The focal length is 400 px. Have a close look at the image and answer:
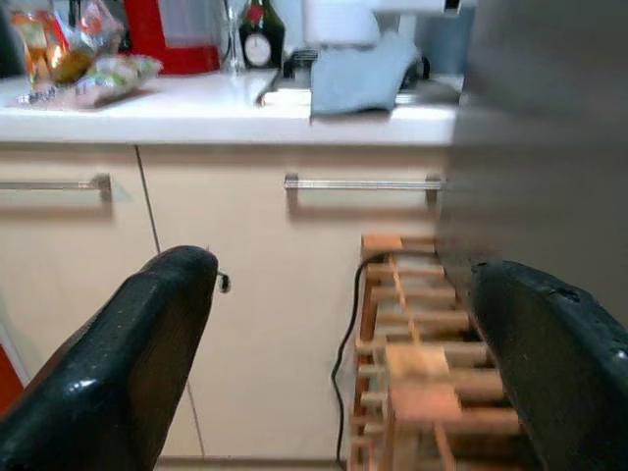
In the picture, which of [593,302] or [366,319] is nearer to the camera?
[593,302]

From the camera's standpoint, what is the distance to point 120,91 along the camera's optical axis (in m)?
0.546

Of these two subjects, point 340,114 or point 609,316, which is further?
point 340,114

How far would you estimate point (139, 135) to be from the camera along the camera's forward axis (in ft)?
1.558

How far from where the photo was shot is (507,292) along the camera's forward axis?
0.282 feet

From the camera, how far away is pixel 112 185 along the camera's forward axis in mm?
518

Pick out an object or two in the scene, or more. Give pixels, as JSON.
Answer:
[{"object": "red container", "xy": [182, 34]}]

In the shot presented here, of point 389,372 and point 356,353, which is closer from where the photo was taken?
point 389,372

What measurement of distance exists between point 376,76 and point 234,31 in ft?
1.689

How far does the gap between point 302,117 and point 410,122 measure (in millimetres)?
124

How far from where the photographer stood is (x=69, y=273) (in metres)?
0.590

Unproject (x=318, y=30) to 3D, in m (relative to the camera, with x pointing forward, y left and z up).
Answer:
(0.711, -0.009, 0.366)

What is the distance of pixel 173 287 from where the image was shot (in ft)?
0.244

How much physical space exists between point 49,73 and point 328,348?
0.562m

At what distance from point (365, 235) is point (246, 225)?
0.161 meters

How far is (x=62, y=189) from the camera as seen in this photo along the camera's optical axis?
0.521m

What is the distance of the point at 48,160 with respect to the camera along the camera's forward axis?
1.637 ft

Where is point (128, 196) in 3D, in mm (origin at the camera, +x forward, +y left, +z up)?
(525, 248, 47)
